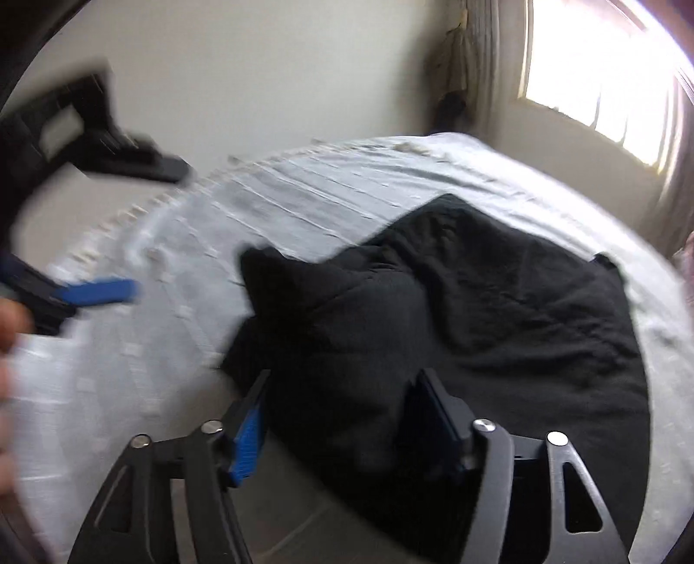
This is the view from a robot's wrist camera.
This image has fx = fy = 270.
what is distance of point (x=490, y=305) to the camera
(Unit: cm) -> That's 15.9 cm.
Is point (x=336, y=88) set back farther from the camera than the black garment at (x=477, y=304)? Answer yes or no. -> Yes
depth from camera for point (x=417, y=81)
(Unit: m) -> Roughly 1.355 m.
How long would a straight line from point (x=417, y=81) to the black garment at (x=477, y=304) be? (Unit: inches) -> Just about 79.2 in.
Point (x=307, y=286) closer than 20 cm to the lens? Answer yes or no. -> Yes
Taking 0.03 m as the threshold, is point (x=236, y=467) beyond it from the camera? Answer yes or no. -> Yes
